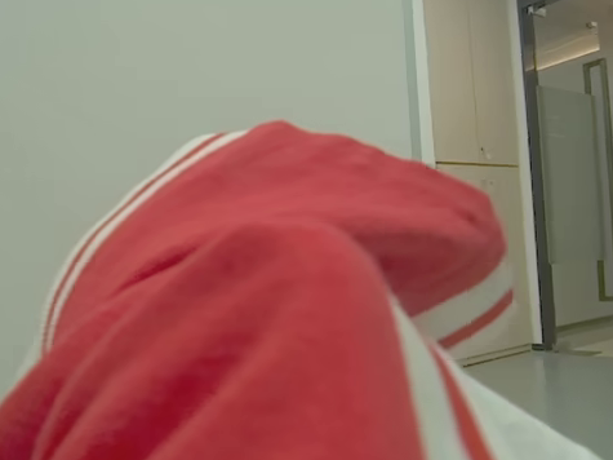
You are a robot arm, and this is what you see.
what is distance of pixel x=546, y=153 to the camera roughly 410.3 centimetres
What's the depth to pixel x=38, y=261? roughly 73.1 centimetres
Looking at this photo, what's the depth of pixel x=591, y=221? roughly 421.6 centimetres
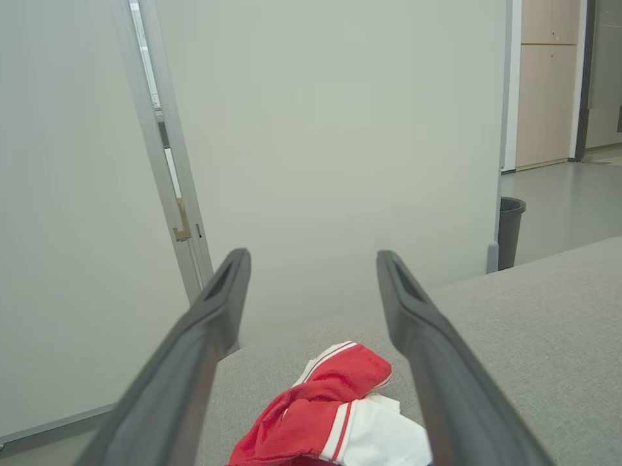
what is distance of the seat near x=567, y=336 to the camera roughly 43.8 centimetres
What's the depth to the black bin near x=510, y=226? roughly 121.7 centimetres
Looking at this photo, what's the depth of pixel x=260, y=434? roughly 29.5 centimetres
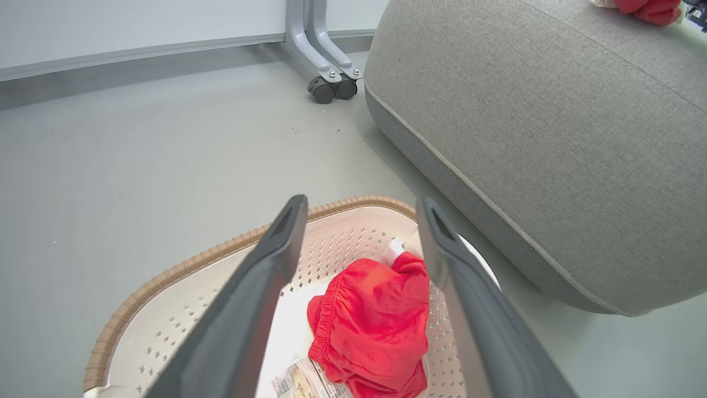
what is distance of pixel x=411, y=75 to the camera roughly 41.7 centimetres
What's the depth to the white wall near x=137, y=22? roughly 46.4 centimetres
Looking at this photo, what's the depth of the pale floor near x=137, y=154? roughly 44.0 centimetres
